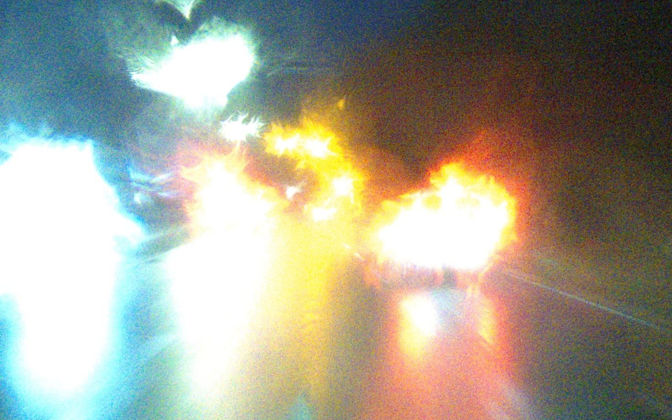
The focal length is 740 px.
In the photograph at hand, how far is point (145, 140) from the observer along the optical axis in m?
21.5

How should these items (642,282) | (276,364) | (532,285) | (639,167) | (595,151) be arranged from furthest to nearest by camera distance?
1. (595,151)
2. (639,167)
3. (532,285)
4. (642,282)
5. (276,364)

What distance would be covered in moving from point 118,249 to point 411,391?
16805 millimetres

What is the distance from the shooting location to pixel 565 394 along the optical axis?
6247 mm

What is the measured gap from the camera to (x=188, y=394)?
6.24m

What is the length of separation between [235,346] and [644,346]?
468 centimetres

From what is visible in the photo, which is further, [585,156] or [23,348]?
[585,156]

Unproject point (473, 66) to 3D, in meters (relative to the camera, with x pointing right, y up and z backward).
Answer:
(6.68, 6.66, -35.69)

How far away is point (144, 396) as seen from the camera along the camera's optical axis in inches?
240

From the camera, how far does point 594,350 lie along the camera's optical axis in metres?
8.28

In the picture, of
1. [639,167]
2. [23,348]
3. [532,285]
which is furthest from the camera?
[639,167]

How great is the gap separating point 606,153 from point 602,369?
17.3 metres

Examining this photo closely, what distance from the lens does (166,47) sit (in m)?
21.4

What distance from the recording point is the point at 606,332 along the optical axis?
9.43 m

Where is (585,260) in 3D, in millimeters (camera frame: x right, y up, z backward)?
(5391, -1044, -15849)

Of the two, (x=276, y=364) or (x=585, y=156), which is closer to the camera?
(x=276, y=364)

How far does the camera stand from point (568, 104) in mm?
28550

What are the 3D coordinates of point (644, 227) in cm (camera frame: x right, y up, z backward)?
(560, -31, -1327)

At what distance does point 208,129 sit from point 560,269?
4042cm

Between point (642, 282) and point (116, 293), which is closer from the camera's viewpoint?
point (642, 282)

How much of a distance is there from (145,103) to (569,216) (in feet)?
40.3

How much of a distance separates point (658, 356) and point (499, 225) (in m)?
6.85

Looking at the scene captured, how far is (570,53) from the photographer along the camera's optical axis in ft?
84.7
